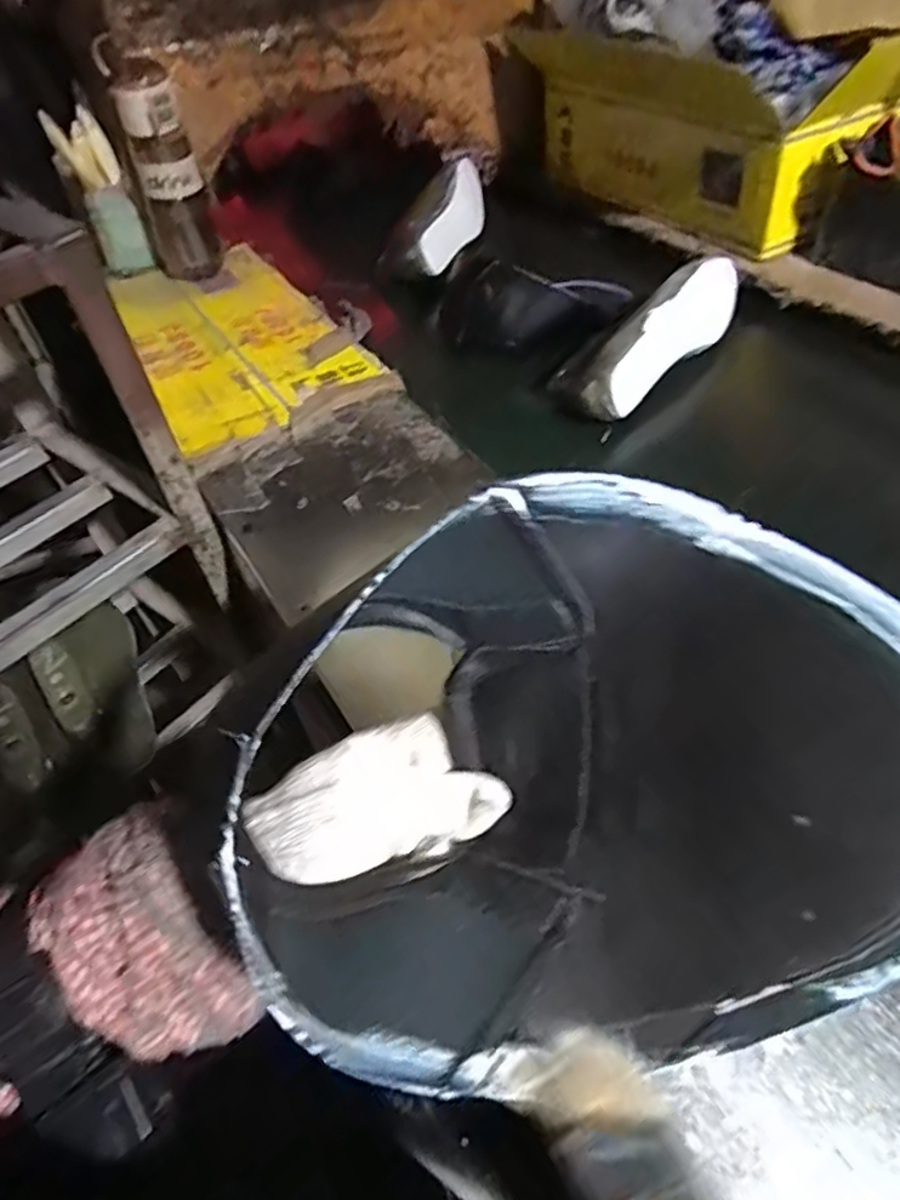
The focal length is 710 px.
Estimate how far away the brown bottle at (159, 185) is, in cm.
87.9
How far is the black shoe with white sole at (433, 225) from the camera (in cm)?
98.3
